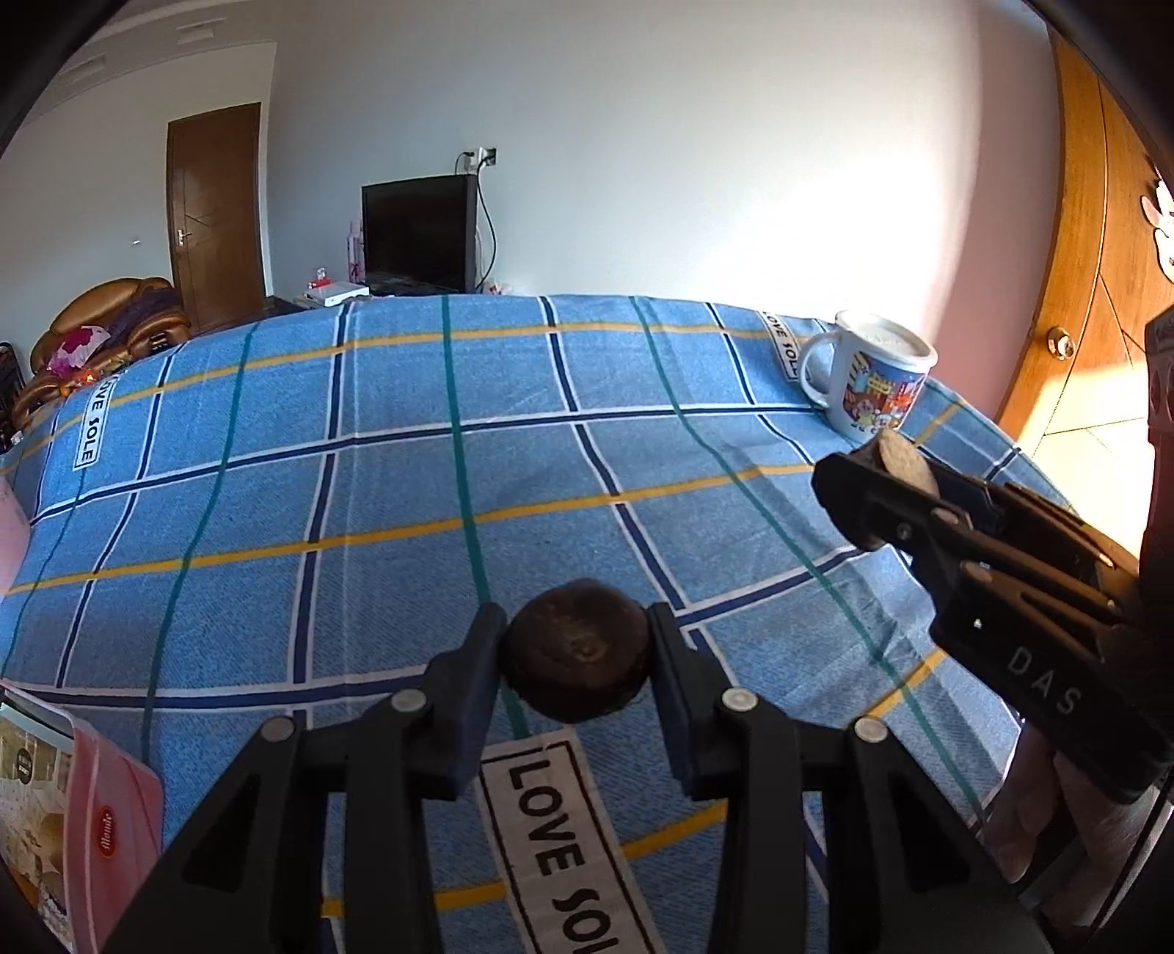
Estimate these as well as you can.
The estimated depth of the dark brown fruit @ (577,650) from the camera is 10.2 centimetres.
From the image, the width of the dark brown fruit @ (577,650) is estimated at 3.8 centimetres.
